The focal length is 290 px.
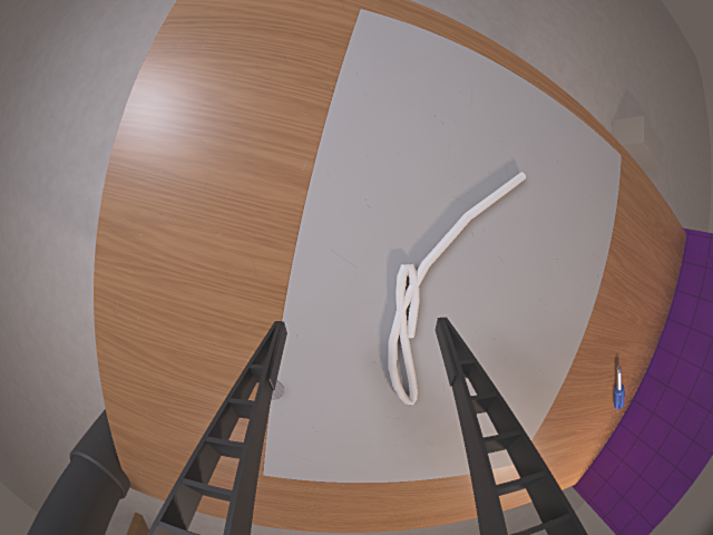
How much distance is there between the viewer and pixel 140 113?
0.499 ft

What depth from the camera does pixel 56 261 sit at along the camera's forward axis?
2.617ft

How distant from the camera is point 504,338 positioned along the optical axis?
0.781ft

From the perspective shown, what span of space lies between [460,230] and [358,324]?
4.06 inches

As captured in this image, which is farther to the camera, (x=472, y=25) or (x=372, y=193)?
(x=472, y=25)

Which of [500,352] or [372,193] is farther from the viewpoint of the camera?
[500,352]

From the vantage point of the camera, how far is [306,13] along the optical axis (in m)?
0.157

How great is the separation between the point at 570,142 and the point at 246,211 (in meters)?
0.299

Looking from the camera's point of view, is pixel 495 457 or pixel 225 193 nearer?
pixel 225 193

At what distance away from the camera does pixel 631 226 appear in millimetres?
250

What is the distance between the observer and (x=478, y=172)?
0.202 meters

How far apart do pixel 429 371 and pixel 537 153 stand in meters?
0.215

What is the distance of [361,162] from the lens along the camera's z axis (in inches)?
7.39

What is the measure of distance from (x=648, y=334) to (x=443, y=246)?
48.3 cm

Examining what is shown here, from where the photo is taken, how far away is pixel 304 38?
0.531 feet

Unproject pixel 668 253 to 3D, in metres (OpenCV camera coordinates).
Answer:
(0.536, -0.024, 0.286)

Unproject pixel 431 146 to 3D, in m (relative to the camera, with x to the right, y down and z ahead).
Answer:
(0.055, -0.088, 0.193)
